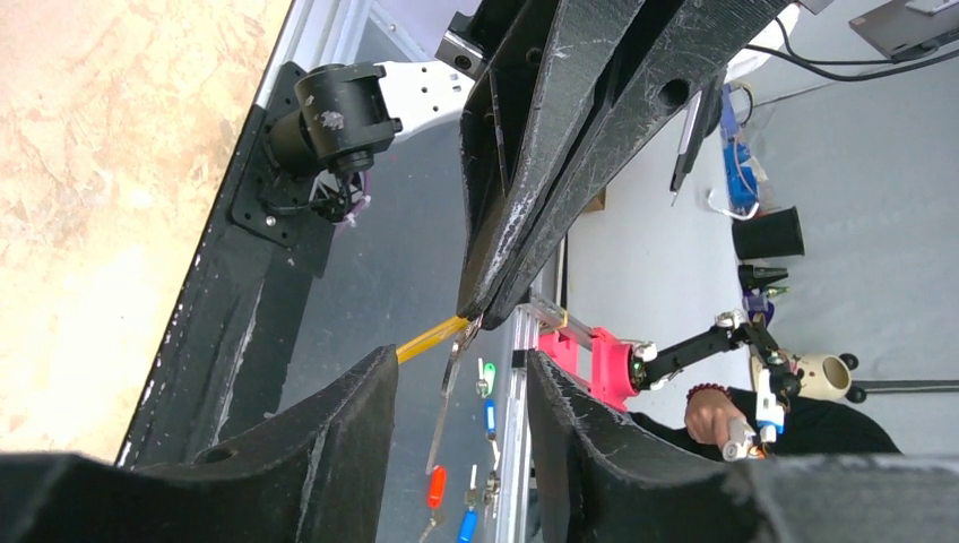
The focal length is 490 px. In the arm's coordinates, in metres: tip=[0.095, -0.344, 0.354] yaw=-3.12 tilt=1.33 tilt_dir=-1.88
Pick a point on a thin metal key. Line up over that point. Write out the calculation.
Thin metal key: at (460, 344)
Spot straight below the gripper: (78, 399)
Offset right in the image ≈ -0.002 m
Offset up in the image ≈ 0.003 m
Image right, in the arm's axes = (cos(yaw), sin(yaw)) = (cos(-3.12), sin(-3.12)) = (-1.000, -0.022)
Image up, in the arm's axes = (-sin(yaw), cos(yaw)) = (0.022, -1.000)
Move = offset right * image right + offset up * image up = -0.002 * (-1.000, -0.022) + 0.003 * (0.022, -1.000) = (0.002, -0.003) m
Goal = tip + move = (0.095, -0.344) + (0.002, -0.003) = (0.097, -0.347) m
Length of the move = sqrt(0.002^2 + (-0.003)^2) = 0.004 m
Lined up before moving (within 0.02 m)? 0.004 < 0.02, so yes
